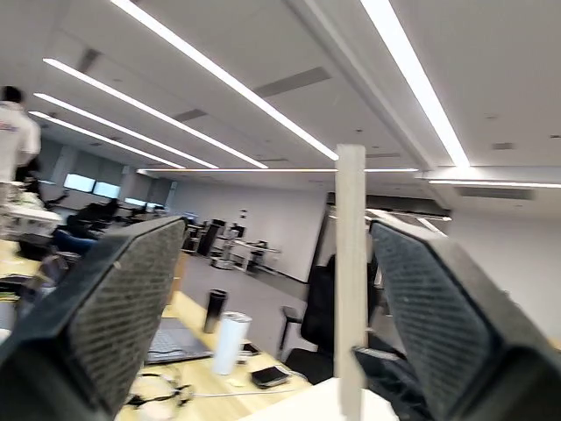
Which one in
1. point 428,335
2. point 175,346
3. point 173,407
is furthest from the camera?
point 175,346

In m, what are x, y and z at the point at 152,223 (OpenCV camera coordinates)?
(-0.040, 0.002, 0.084)

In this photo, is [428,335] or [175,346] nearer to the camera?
[428,335]

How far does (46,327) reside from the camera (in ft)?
0.15

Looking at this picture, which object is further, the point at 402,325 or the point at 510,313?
the point at 402,325

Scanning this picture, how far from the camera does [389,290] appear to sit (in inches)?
3.28

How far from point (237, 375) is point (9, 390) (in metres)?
0.95

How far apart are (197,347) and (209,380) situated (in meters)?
0.18

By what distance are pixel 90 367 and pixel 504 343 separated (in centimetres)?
7.6

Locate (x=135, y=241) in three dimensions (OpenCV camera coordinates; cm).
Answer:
(-3.6, 0.6, 6.7)

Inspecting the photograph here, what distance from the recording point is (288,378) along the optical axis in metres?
0.91

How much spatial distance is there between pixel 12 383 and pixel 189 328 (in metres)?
1.20

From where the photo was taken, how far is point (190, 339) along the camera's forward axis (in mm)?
1012

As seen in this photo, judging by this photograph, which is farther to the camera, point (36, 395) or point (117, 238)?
point (117, 238)

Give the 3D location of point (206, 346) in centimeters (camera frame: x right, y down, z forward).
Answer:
(-27.1, 48.1, 99.4)

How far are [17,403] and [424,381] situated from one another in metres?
0.08

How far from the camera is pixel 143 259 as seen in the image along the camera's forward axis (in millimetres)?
70

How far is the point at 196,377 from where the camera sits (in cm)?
80.1

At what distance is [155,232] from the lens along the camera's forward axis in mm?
75

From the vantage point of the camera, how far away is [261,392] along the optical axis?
805 millimetres

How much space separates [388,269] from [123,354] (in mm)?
76

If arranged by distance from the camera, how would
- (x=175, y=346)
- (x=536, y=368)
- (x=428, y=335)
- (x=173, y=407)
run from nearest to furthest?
(x=536, y=368), (x=428, y=335), (x=173, y=407), (x=175, y=346)

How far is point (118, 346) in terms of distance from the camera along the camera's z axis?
0.200 feet
